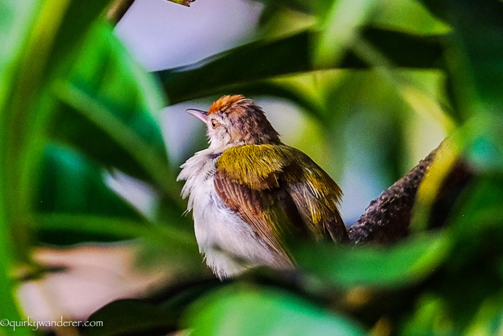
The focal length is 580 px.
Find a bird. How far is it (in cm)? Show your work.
Pixel: (254, 192)
Endpoints: (210, 107), (293, 268)
Apparent size = sqrt((293 - 210)^2 + (268 - 107)^2) = 181 px
Physical size: about 6.2 cm
Depth = focal length * physical size / apparent size = 580 * 6.2 / 181 = 19.9 cm
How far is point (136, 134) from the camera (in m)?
0.204
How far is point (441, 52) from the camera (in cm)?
20.8
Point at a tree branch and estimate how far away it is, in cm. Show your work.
Pixel: (400, 205)
Endpoints: (352, 241), (460, 161)
Apparent size = sqrt((460 - 352)^2 + (241 - 161)^2) = 134 px
Physical size: about 4.6 cm
Depth = focal length * physical size / apparent size = 580 * 4.6 / 134 = 19.9 cm
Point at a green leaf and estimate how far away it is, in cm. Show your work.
Pixel: (289, 61)
Endpoints: (161, 80), (440, 38)
Apparent size = sqrt((440 - 161)^2 + (80 - 38)^2) = 282 px
Physical size: about 10.3 cm
Depth = focal length * physical size / apparent size = 580 * 10.3 / 282 = 21.2 cm
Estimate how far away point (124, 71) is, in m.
0.207
